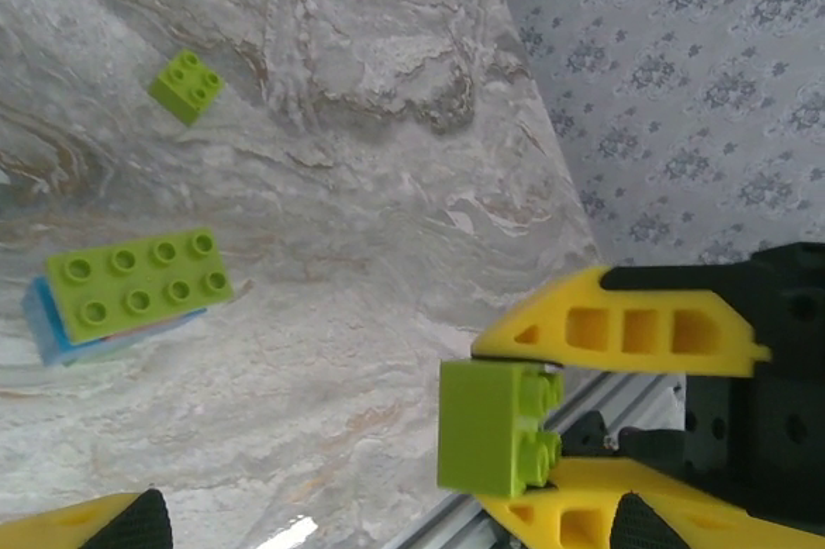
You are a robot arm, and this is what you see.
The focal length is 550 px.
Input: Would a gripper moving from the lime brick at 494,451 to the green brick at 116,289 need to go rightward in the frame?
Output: no
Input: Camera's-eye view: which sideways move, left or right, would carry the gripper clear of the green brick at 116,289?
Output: right
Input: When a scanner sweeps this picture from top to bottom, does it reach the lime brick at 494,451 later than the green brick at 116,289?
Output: yes
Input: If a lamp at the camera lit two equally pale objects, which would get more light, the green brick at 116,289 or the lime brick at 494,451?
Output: the lime brick
